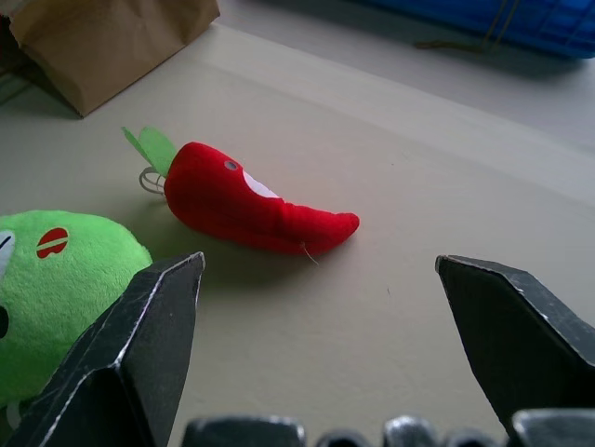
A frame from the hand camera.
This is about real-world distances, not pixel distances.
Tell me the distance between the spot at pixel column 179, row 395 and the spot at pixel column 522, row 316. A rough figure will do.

7 centimeters

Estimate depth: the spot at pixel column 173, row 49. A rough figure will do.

31 centimeters

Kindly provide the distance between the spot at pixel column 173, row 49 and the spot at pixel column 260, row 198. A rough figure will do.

20 centimeters

